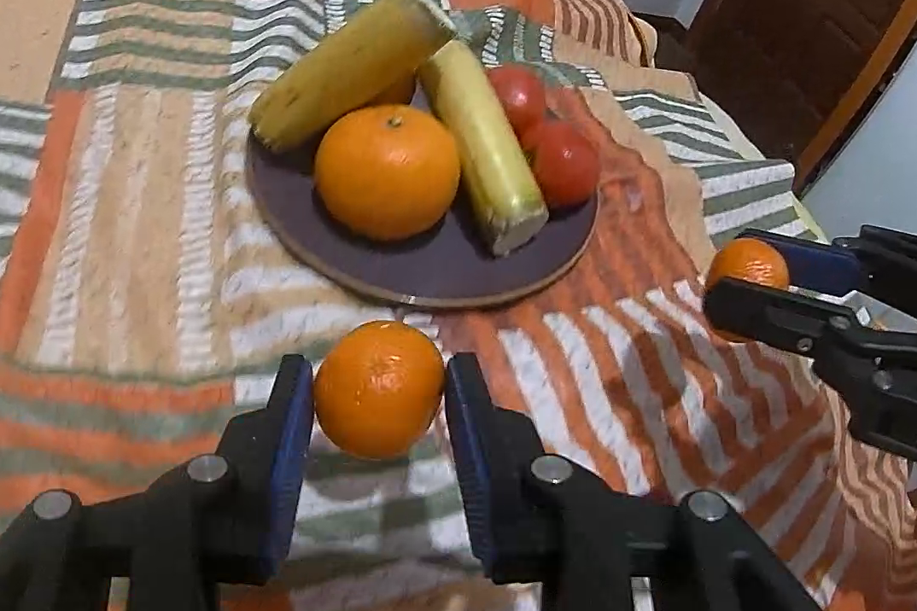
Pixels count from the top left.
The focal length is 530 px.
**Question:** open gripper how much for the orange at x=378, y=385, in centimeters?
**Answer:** 2.8cm

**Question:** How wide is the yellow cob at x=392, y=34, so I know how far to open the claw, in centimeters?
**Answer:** 3.6cm

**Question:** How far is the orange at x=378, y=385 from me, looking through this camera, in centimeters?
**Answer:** 10.9cm

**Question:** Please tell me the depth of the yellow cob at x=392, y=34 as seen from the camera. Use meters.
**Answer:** 0.216m

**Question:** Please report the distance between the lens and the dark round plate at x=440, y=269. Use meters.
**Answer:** 0.243m

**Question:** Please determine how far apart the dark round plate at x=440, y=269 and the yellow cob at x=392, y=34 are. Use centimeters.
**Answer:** 10.8cm

